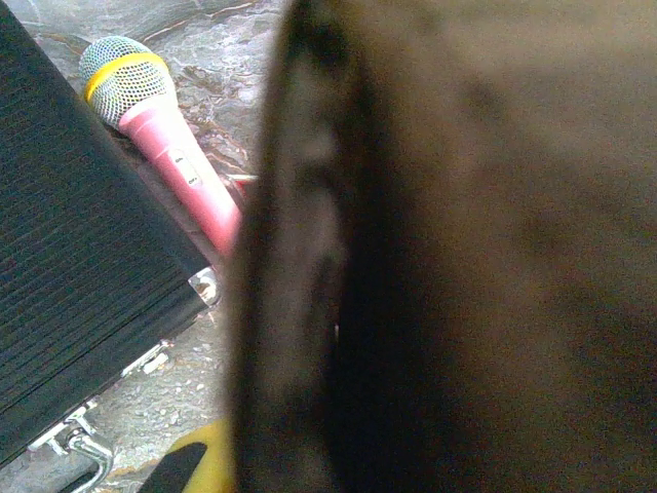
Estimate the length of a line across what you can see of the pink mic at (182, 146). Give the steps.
Physical span ≈ 12.4 cm
Endpoints: (92, 44), (238, 209)
Apparent span = √((238 - 92)² + (209 - 44)²) = 220 px
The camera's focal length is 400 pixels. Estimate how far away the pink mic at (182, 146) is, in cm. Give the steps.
Depth = focal length × physical span / apparent span = 400 × 12.4 / 220 = 22.5 cm
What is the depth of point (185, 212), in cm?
26.4
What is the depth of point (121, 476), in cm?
22.5
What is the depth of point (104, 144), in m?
0.20
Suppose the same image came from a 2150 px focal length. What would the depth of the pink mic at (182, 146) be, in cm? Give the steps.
Depth = focal length × physical span / apparent span = 2150 × 12.4 / 220 = 121.2 cm
